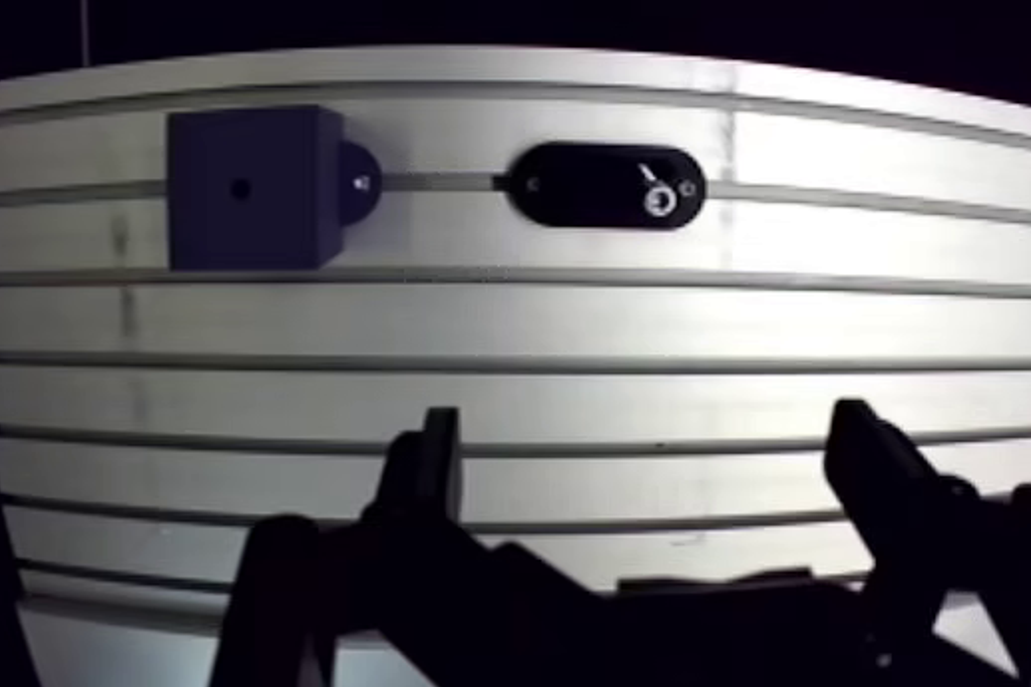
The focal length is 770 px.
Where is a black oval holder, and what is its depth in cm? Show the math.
Location: (570, 182)
Edge pixels: (599, 228), (602, 144)
Size in the image = √((602 − 599)² + (228 − 144)²) = 84 px
Real size ≈ 4.5 cm
Depth = focal length × real size ÷ size in the image = 770 × 4.5 ÷ 84 = 41.2 cm
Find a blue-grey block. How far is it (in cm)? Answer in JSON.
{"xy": [251, 190], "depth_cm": 33.0}
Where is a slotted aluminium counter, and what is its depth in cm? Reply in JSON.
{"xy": [550, 323], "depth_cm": 42.0}
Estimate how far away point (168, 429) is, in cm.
42.4
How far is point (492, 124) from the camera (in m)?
0.396
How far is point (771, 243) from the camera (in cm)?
41.6
